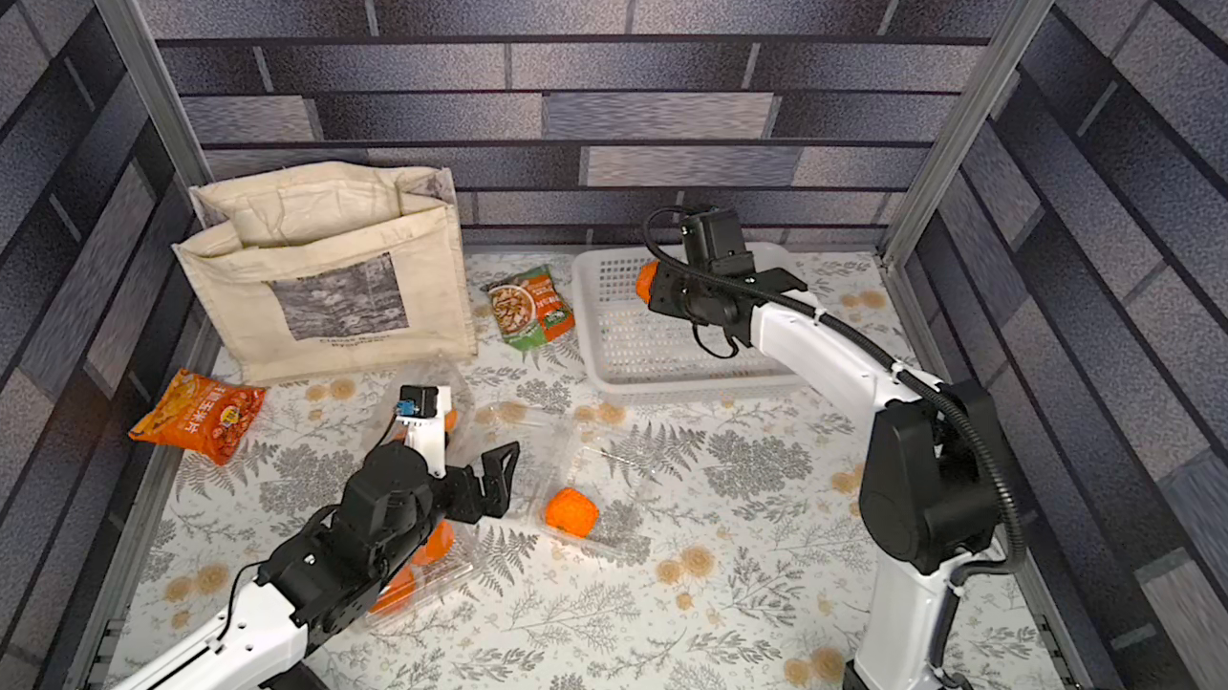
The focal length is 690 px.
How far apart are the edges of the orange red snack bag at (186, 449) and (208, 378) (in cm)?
10.6
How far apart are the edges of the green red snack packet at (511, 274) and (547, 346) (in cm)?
14.0
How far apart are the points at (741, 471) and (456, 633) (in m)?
0.438
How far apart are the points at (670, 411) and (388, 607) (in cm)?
48.2
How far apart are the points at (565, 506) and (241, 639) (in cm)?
43.8
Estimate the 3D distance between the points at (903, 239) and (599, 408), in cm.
65.8
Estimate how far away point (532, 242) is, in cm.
127.9
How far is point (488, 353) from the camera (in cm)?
110.2
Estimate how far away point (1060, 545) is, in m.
0.885
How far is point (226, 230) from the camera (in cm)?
87.3
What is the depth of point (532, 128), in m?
1.097
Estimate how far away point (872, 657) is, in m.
0.646
